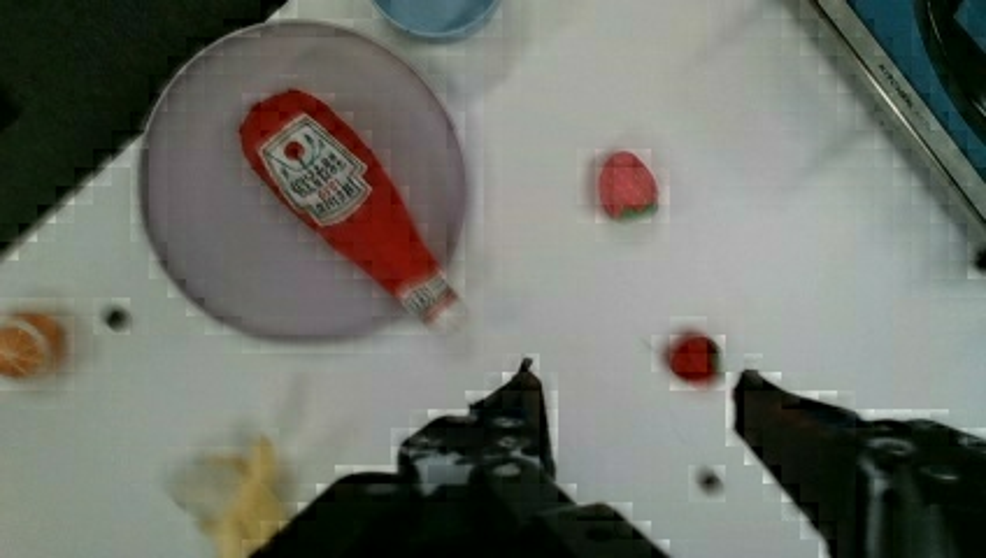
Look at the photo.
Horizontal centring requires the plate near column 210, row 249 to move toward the right.
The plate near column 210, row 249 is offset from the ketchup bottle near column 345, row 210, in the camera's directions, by 0.11 m to the left, 0.03 m down and 0.03 m forward.
